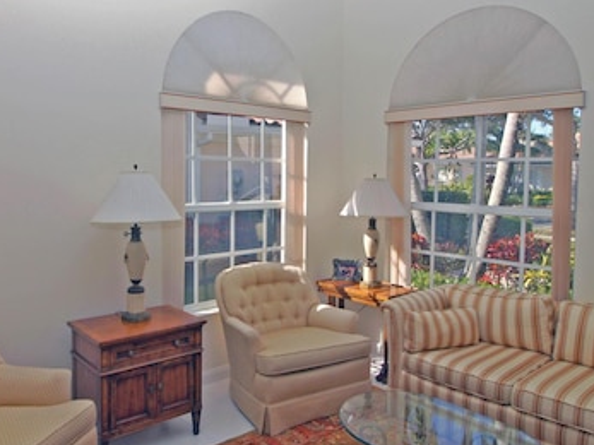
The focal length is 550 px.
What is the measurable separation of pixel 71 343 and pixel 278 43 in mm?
2768

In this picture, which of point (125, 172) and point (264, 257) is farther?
point (264, 257)

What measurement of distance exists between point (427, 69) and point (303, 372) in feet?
8.41

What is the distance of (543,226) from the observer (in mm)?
3936

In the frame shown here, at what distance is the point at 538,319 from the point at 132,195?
8.70 feet

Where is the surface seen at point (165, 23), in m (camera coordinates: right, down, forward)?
(-0.90, -1.36, 3.65)

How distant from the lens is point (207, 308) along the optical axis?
13.7 feet

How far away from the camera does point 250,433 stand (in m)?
3.36

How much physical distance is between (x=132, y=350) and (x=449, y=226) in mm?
2652

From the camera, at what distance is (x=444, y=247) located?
14.8 ft

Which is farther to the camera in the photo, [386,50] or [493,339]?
[386,50]

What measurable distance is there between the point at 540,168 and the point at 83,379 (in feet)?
10.8

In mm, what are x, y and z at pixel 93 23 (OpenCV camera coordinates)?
(-1273, -1243, 3295)

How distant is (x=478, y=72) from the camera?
416 centimetres

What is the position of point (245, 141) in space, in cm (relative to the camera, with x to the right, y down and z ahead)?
(-42, -65, 435)

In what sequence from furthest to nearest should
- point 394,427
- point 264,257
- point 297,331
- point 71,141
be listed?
point 264,257 → point 297,331 → point 71,141 → point 394,427

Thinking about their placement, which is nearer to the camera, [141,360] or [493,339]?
[141,360]

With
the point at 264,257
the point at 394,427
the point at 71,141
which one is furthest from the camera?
the point at 264,257

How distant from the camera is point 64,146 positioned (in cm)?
321

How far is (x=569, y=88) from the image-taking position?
12.2ft

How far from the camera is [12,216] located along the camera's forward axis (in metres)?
3.01

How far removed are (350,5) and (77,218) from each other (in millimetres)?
3107

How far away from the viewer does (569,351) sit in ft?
11.5
